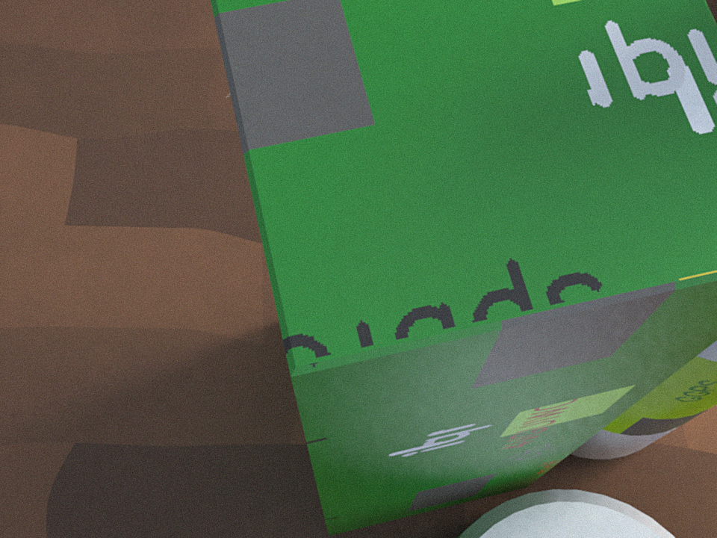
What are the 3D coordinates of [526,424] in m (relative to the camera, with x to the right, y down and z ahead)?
(0.033, 0.030, 0.170)

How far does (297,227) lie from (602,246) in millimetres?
37

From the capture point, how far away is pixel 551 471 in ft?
0.952

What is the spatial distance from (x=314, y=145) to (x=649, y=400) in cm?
14.3

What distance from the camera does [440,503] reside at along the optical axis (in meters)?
0.269

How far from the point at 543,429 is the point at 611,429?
0.080 meters

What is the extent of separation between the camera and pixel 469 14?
0.119 m

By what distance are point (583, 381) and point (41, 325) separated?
22.1 cm

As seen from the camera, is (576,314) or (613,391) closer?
(576,314)

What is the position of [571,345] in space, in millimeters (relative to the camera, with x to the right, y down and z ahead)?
(29, 10, 118)

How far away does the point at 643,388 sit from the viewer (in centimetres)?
16.3

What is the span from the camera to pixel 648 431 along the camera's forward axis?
24.9cm

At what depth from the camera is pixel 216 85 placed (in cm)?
34.5

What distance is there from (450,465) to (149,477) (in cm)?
12.9

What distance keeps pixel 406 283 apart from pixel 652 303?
3.1 cm

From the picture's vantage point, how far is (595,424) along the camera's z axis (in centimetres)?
19.2

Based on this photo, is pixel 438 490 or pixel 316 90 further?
pixel 438 490

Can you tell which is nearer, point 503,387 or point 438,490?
point 503,387

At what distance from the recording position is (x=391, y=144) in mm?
111

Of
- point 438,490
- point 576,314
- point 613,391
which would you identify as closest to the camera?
point 576,314

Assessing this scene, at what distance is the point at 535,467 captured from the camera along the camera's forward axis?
241mm

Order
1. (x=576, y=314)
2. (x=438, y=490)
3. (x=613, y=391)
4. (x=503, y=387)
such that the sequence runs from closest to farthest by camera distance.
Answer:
1. (x=576, y=314)
2. (x=503, y=387)
3. (x=613, y=391)
4. (x=438, y=490)

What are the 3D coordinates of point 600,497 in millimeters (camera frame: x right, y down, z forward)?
(70, 67, 256)
